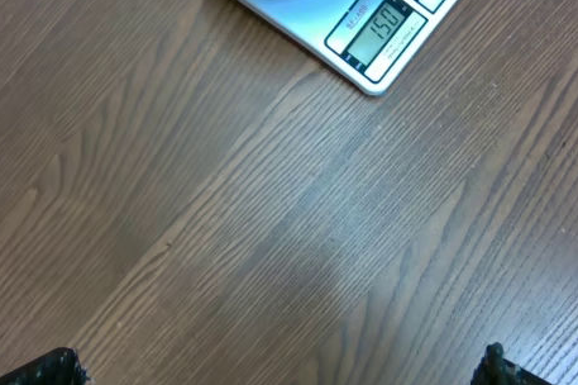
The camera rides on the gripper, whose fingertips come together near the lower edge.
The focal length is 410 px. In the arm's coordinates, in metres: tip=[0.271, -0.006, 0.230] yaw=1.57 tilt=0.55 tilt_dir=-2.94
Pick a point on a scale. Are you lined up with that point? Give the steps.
Scale: at (367, 29)
Where the gripper would land: (313, 288)
Offset right in the picture ≈ 0.043 m
Offset up in the picture ≈ 0.208 m
Picture right, in the arm's axes = (cos(yaw), sin(yaw)) = (cos(1.57), sin(1.57)) = (0.001, 1.000)
Picture up, in the arm's axes = (-sin(yaw), cos(yaw)) = (-1.000, 0.001)
Move = offset right * picture right + offset up * picture up = 0.043 * (0.001, 1.000) + 0.208 * (-1.000, 0.001) = (-0.208, 0.043) m
New position = tip + move = (0.271, -0.006) + (-0.208, 0.043) = (0.063, 0.037) m
Distance to move = sqrt((-0.208)^2 + 0.043^2) = 0.212 m
Lined up (within 0.02 m)? 0.212 >= 0.02, so no
